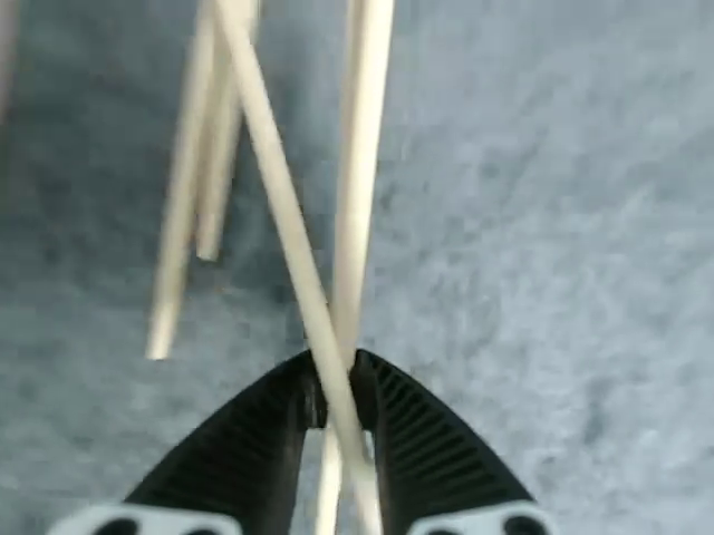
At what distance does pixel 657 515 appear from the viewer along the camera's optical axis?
0.15 meters

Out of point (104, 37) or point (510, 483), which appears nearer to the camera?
point (510, 483)

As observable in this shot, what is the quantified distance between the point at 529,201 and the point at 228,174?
3.17 inches

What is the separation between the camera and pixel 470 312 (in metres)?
0.14

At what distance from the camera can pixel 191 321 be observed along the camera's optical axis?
0.471 ft

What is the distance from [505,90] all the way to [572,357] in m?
0.07

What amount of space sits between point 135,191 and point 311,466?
0.306ft

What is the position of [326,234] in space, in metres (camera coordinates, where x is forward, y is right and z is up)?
(0.137, -0.012, 0.009)

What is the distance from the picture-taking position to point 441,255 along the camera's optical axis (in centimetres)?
13.7

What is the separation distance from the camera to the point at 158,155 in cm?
13.5

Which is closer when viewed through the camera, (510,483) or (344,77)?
(510,483)

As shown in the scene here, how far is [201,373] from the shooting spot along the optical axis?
0.15 m

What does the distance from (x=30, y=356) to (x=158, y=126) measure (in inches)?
3.07

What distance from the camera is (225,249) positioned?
13.9cm

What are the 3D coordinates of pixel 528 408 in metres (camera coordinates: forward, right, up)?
(0.145, 0.045, -0.040)

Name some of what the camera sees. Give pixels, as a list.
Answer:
- crossed chopsticks [363, 134]

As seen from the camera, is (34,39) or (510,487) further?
(34,39)

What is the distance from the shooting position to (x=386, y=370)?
116 mm
